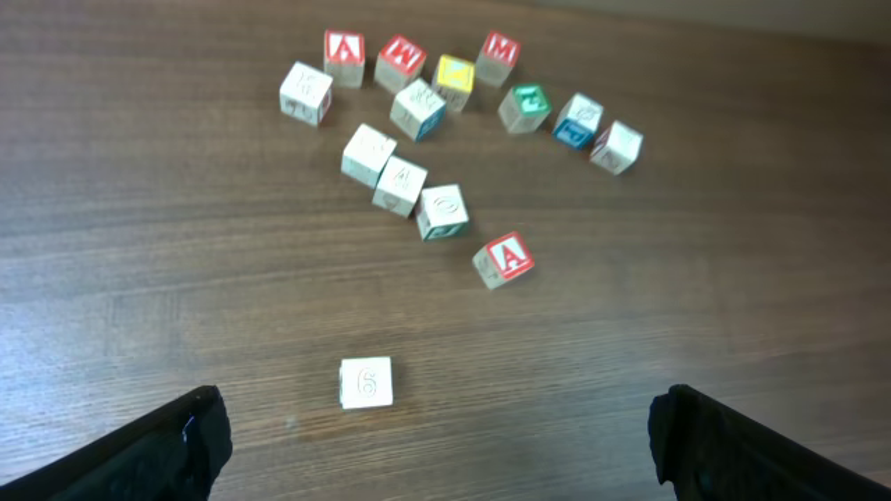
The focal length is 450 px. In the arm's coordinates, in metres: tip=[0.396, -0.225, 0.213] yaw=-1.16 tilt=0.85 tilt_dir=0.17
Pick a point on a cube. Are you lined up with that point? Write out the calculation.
Cube: pixel (369, 148)
Where the gripper would land if lowered straight down: (354, 418)
Error right in the image ≈ -0.007 m, after correcting for the viewing angle (in raw pixels, the point is right of the landing spot)
Error up in the image ≈ 0.185 m
Image right, in the arm's axes = (cos(yaw), sin(yaw)) = (cos(-1.16), sin(-1.16)) = (0.399, -0.917)
Image up, in the arm's axes = (-sin(yaw), cos(yaw)) = (0.917, 0.399)
Move = error right × image right + error up × image up = -0.007 × (0.399, -0.917) + 0.185 × (0.917, 0.399) = (0.167, 0.080) m
Goal = tip + move = (0.396, -0.225) + (0.167, 0.080) = (0.563, -0.145) m
Distance to move = √(0.167² + 0.080²) = 0.185 m
Lined up (within 0.02 m)? 0.185 ≥ 0.02, so no
